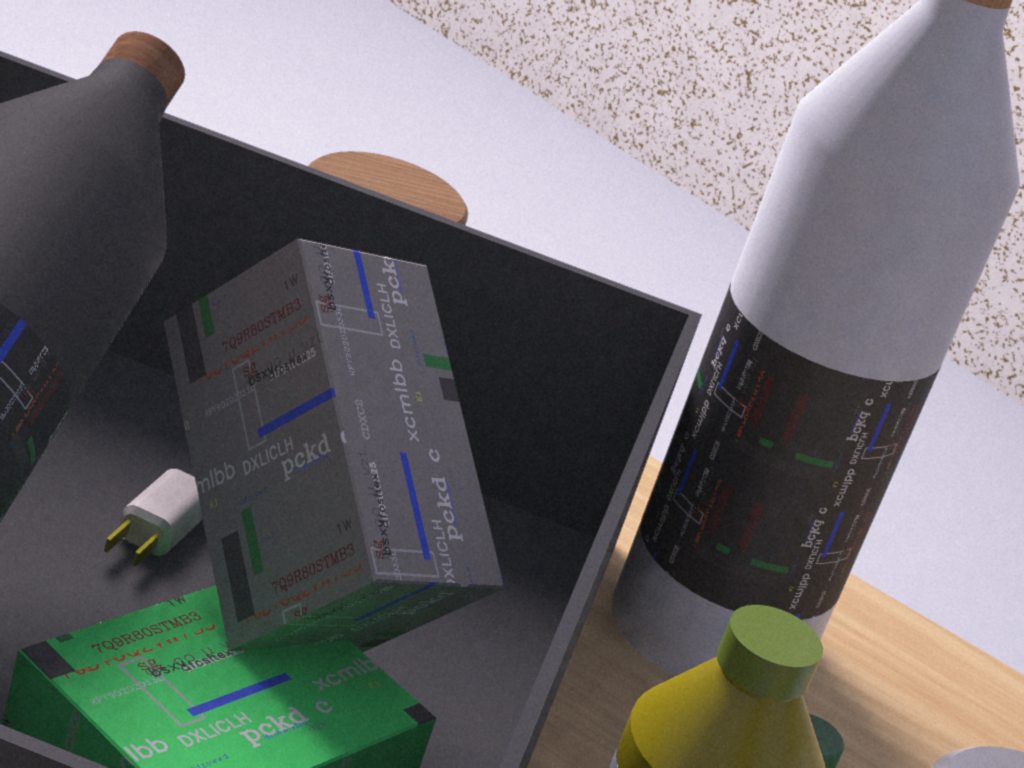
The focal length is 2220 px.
1. Please compute the straight-line distance between the box near [330, 451] and the charger near [159, 516]. Roughly is fine.
15 cm
2. I'd like the distance from the camera to the box near [330, 451]. Roughly is fine.
74 cm
3. From the camera, how far is the charger near [159, 516]? Roughly is fine.
86 cm
4. Okay, the spot at [996, 249] versus the spot at [97, 611]: which one's closer to the camera?
the spot at [97, 611]
5. If I'm looking through this camera, how far away is the spot at [967, 195]? Roughly is fine.
80 cm
6. Which has more distance from the camera: the spot at [713, 316] or the spot at [634, 744]?
the spot at [713, 316]
7. Quick check: how far is the spot at [967, 195] from the spot at [332, 115]? Roughly is fine.
279 cm
8. What's the length of the vector from the spot at [996, 249] to the spot at [837, 18]? Roughly is fine.
44 cm
